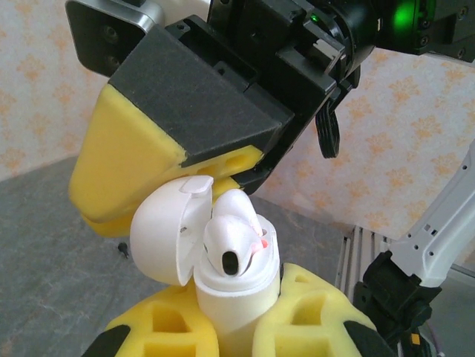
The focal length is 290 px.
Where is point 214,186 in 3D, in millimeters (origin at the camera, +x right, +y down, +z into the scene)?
(-8, 3, 124)

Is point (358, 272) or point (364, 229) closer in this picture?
point (358, 272)

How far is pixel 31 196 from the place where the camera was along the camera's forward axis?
23.29 inches

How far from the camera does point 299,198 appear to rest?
0.793 m

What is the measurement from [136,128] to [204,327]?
0.055m

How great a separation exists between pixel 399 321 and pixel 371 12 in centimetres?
41.0

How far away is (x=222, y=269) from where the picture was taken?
2.47 inches

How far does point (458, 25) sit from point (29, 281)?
0.557 meters

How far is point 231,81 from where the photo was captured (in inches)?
4.02

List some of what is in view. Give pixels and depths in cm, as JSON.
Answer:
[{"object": "small white plastic charging case", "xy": [238, 289], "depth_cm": 6.2}]

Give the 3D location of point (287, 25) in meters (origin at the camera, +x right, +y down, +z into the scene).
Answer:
(0.018, -0.051, 0.097)

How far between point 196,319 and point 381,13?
20.2 centimetres

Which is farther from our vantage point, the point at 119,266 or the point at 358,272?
the point at 358,272

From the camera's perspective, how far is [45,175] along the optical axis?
666 millimetres

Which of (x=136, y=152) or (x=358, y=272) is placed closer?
(x=136, y=152)

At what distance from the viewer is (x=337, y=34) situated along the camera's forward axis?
0.147m

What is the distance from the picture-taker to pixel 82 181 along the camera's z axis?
0.089m

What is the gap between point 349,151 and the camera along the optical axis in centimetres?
69.6
